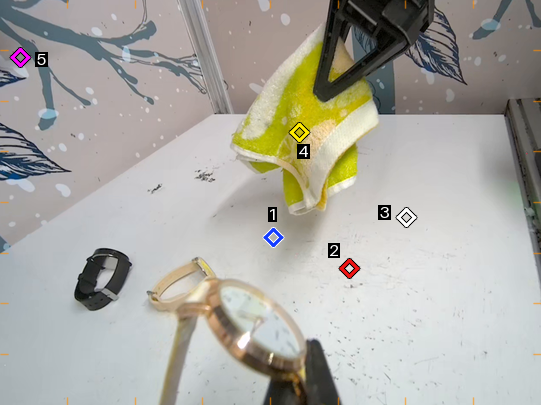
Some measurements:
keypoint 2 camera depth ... 31.3 cm
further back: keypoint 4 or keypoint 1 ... keypoint 1
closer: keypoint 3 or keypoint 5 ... keypoint 3
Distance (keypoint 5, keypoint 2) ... 62.8 cm
